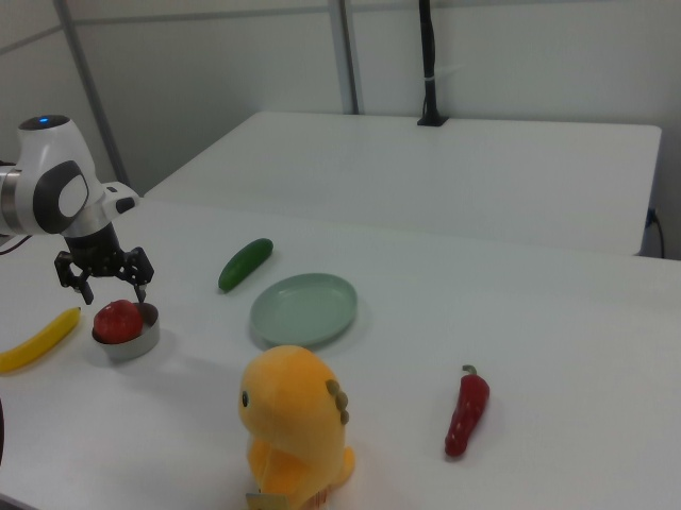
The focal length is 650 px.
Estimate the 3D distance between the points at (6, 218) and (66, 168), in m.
0.102
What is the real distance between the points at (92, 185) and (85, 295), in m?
0.235
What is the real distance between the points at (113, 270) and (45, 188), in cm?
24.3
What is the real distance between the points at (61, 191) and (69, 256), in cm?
23.7
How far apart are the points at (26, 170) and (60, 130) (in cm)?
7.7
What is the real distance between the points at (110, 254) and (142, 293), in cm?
10.3
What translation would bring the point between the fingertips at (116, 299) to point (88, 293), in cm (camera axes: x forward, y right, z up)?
-0.9, -4.5, 1.0
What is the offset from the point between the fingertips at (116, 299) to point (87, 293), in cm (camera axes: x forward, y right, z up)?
-1.3, -4.5, 1.0
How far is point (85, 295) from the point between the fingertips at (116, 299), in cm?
5.1
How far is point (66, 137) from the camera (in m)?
0.909
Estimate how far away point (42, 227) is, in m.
0.869
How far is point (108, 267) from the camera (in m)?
1.061
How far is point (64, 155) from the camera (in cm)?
90.5
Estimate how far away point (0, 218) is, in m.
0.861
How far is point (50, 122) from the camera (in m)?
0.903
